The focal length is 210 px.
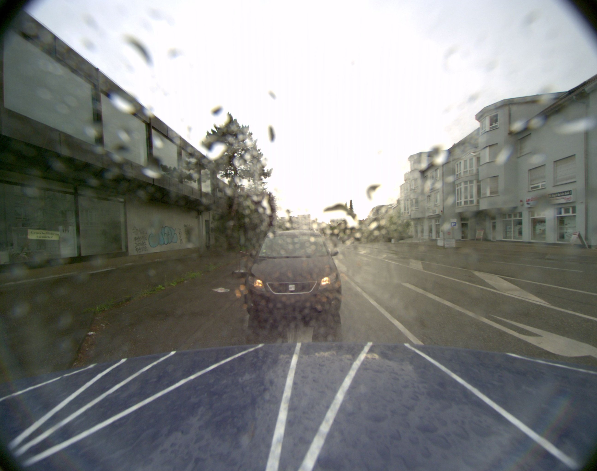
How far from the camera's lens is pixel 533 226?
16.6 meters

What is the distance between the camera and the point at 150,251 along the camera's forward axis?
11.6 m

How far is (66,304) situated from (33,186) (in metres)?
6.07

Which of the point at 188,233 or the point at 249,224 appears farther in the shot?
the point at 249,224

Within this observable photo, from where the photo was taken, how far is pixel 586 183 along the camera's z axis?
12567 millimetres

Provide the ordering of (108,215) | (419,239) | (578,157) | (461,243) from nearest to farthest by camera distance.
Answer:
(108,215) < (578,157) < (461,243) < (419,239)

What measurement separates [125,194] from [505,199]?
26.4m

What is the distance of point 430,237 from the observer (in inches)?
1108

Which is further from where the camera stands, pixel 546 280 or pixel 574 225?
pixel 574 225

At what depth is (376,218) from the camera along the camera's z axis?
7094 centimetres

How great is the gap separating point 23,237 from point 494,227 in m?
32.0

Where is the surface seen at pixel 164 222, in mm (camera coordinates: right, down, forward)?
(-8271, -941, 12844)

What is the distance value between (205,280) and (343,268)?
6.21 meters

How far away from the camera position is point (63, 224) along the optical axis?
24.9 feet

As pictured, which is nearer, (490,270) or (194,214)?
(490,270)

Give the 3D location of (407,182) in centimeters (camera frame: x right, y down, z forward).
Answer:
(1644, -840, 3188)

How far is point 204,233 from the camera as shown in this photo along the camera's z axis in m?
17.5

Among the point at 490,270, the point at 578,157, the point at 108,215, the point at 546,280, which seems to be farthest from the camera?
the point at 578,157

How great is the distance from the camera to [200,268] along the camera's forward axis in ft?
33.3

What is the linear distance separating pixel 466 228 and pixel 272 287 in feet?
109

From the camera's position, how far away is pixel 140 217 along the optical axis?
11.0 meters

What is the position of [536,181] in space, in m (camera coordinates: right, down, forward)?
(18.06, -4.27, 15.98)

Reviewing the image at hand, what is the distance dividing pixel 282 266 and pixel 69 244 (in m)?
8.73
